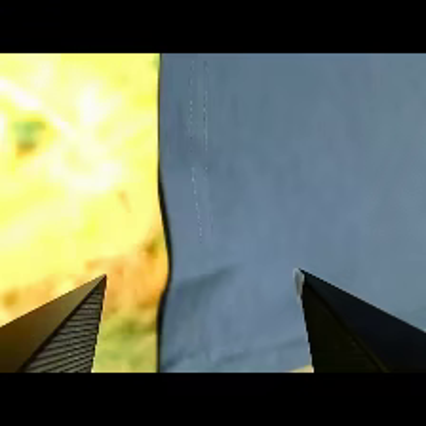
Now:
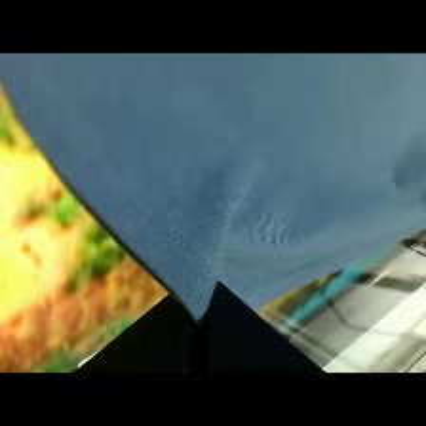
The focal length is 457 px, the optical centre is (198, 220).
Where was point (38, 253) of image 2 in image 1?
[130, 207]
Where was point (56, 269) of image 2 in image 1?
[141, 228]
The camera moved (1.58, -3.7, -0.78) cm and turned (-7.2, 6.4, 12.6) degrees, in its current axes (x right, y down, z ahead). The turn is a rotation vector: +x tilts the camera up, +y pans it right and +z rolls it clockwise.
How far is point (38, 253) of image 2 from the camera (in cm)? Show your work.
Same point in image 1: (130, 207)
Lens distortion: small
With the camera's turn undone = (130, 207) rotated by (7.2, -6.4, -12.6) degrees = (68, 170)
Disparity in y = 170 - 253 = -83 px
Pixels from centre = 170 - 220 = -50 px
Depth = (focal length * move down - pixels from centre * move ahead) / disparity = (457 * (-3.7) - (-50) * (-0.78)) / (-83) = (-1690.9 - 39) / (-83) = -1729.9 / (-83) = 20.8 cm
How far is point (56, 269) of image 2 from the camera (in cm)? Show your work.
Same point in image 1: (141, 228)
Lens distortion: small
With the camera's turn undone = (141, 228) rotated by (7.2, -6.4, -12.6) degrees = (85, 189)
Disparity in y = 189 - 269 = -80 px
Pixels from centre = 189 - 220 = -31 px
Depth = (focal length * move down - pixels from centre * move ahead) / disparity = (457 * (-3.7) - (-31) * (-0.78)) / (-80) = (-1690.9 - 24.18) / (-80) = -1715.08 / (-80) = 21.4 cm
